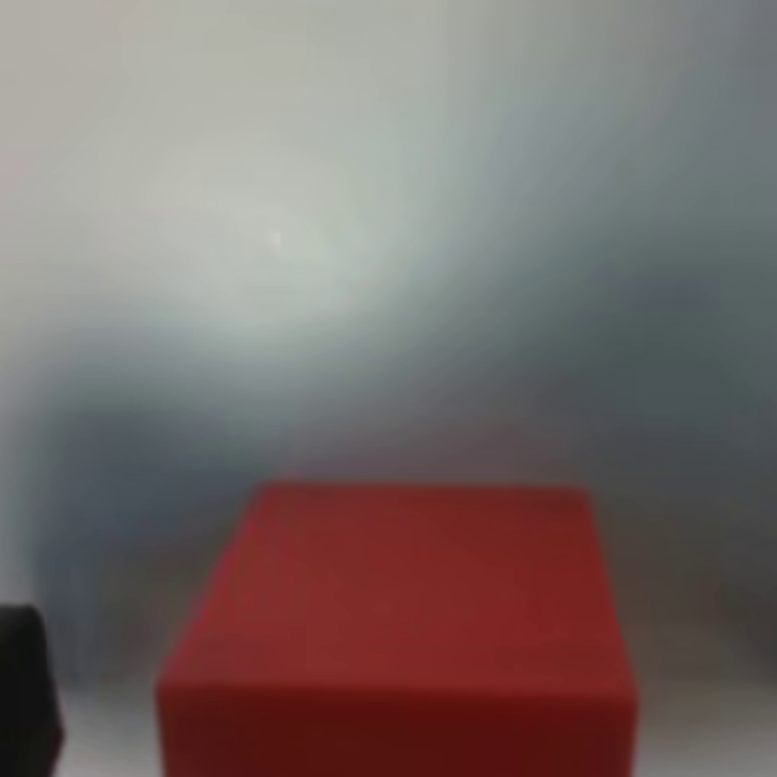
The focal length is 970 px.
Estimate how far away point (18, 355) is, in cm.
11.6
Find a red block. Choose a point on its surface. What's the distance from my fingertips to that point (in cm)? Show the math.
Where the fingertips would meet: at (444, 645), depth ≈ 12.0 cm
Red block: at (382, 630), depth ≈ 8.9 cm
Forward = object depth - fingertip depth = 8.9 - 12.0 = -3.1 cm
Right of the fingertips ≈ -0.7 cm
Down from the fingertips ≈ -0.9 cm
Distance = sqrt(forward^2 + right^2 + down^2) = sqrt((-3.1)^2 + (-0.7)^2 + (-0.9)^2) = 3.3 cm
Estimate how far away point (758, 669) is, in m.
0.119
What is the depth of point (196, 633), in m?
0.088
